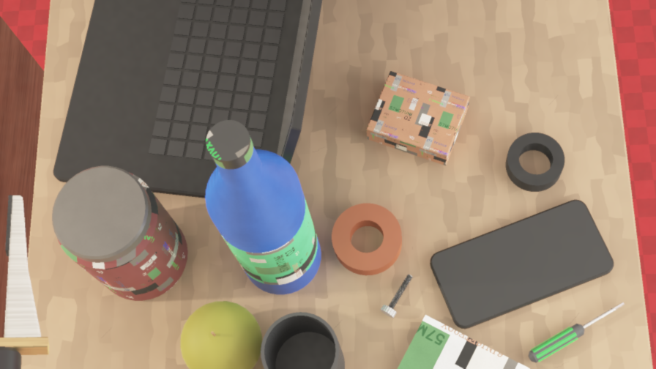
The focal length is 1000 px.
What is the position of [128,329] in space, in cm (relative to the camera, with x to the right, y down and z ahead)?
(-19.0, 13.7, 95.2)

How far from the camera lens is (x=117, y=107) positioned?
101.7 centimetres

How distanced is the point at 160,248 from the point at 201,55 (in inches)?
9.58

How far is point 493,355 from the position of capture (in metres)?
0.908

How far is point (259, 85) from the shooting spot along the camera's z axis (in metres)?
1.011

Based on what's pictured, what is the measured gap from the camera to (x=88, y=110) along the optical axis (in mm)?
1018

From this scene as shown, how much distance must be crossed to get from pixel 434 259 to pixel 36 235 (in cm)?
39.2

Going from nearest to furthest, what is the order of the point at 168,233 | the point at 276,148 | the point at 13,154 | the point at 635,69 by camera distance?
the point at 168,233 < the point at 276,148 < the point at 13,154 < the point at 635,69

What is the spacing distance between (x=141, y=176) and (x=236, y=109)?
0.115 m

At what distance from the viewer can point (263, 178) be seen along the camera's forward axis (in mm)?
739

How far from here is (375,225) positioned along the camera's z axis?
0.958m

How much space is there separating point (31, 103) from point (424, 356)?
853 millimetres

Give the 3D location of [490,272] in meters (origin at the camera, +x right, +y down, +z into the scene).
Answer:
(0.151, 0.082, 0.934)

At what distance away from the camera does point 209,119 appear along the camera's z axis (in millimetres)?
1004

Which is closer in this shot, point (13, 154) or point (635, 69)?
point (13, 154)

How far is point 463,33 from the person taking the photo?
1.027 meters

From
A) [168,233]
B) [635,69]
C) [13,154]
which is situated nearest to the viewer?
[168,233]

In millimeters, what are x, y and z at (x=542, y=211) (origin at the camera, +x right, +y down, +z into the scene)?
(204, 26, 950)

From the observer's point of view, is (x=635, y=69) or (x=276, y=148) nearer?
(x=276, y=148)

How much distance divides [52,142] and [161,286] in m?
0.207

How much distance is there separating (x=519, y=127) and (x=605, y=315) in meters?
0.201

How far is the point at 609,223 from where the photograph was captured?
94.9cm
